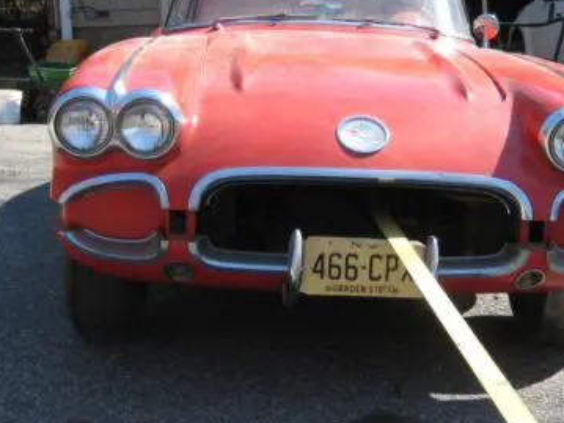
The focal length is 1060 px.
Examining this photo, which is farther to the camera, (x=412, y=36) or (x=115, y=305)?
(x=412, y=36)

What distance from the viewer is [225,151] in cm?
336

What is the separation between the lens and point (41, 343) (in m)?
4.14

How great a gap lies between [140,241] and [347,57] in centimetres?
115

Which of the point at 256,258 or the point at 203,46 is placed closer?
the point at 256,258

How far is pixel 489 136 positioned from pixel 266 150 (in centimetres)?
75

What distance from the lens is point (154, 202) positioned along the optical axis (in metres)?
3.38

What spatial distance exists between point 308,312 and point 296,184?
3.97 feet

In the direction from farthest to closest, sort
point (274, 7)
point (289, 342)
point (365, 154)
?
1. point (274, 7)
2. point (289, 342)
3. point (365, 154)

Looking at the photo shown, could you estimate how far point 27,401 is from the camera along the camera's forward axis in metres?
3.59

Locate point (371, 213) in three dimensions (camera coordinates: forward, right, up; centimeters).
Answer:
(362, 31, -1)

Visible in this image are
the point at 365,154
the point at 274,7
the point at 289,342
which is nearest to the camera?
the point at 365,154

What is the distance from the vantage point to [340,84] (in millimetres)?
3678

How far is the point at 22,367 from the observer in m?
3.90

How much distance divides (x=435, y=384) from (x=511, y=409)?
42.8 inches

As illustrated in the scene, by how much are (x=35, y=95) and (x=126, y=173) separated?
828cm

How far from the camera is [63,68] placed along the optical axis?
432 inches

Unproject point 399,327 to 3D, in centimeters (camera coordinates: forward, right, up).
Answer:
(432, 48, -48)

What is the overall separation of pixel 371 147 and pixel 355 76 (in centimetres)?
49

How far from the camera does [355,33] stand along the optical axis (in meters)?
4.61

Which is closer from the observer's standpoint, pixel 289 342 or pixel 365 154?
pixel 365 154

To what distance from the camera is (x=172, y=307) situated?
14.9 ft

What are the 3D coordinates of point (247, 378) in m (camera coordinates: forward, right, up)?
(3.78, -0.12, -0.59)
